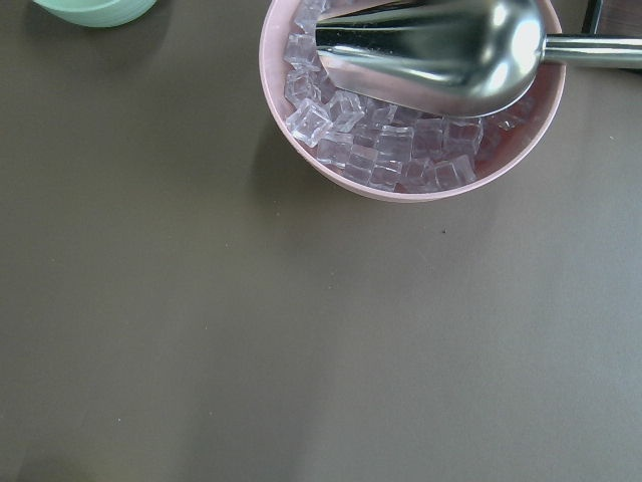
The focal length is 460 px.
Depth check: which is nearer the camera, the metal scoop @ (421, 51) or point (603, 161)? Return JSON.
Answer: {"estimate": "metal scoop @ (421, 51)"}
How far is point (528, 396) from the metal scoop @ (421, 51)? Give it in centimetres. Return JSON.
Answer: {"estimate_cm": 26.4}
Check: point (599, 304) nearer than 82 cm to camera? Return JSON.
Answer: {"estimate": true}
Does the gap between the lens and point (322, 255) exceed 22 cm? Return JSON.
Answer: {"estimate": true}
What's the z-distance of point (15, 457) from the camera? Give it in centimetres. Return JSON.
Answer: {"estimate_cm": 35.7}
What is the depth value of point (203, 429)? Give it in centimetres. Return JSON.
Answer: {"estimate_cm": 35.8}
